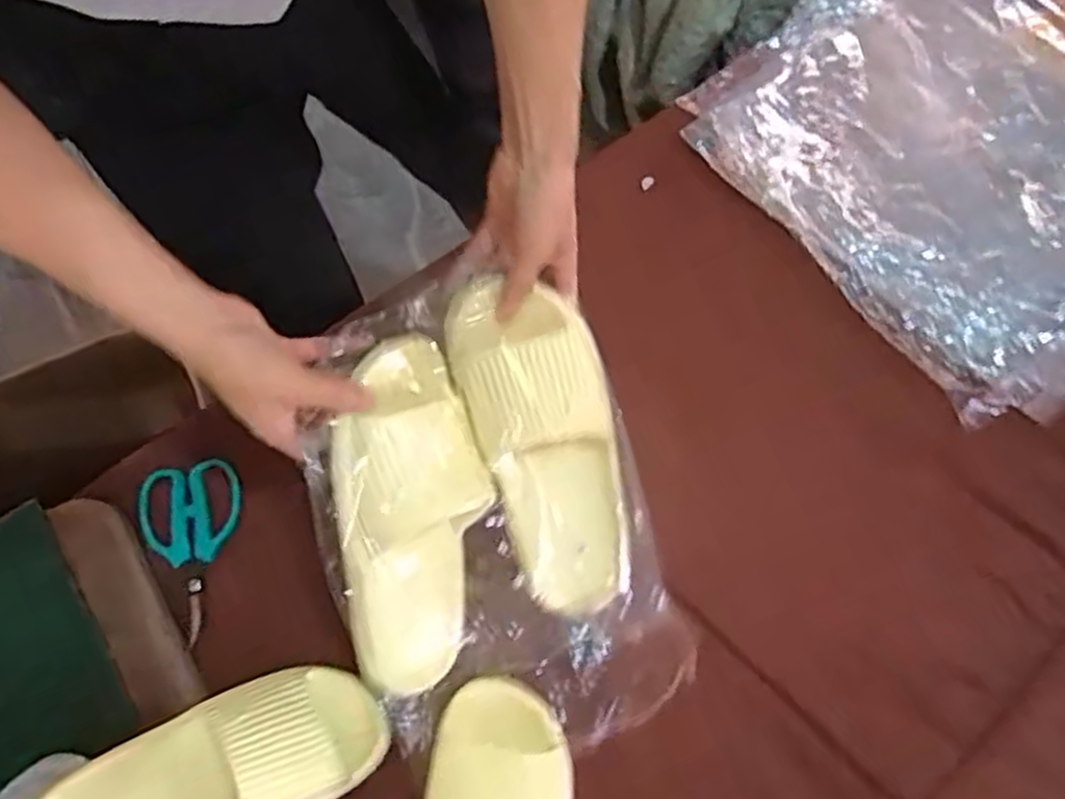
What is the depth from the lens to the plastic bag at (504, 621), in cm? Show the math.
Edges: (424, 271), (578, 751)
Actual size parallel to the image plane ≈ 36.7 cm
Size in the image = √((578 - 424)² + (751 - 271)²) = 504 px
Focal length ≈ 810 px
Depth = focal length × actual size / size in the image = 810 × 36.7 / 504 = 59.0 cm
